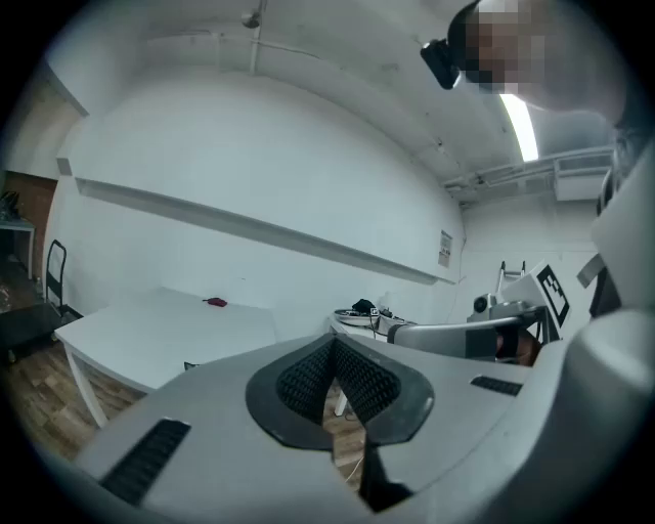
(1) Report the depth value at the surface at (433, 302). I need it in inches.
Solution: 74.3 inches
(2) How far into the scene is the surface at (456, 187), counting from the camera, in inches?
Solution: 65.8 inches
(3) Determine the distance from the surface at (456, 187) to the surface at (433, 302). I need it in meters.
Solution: 1.653 meters
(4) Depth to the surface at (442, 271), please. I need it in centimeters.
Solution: 181.5 centimeters
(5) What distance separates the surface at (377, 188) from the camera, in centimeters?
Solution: 129.7 centimeters
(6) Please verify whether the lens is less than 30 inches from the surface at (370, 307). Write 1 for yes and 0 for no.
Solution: 0
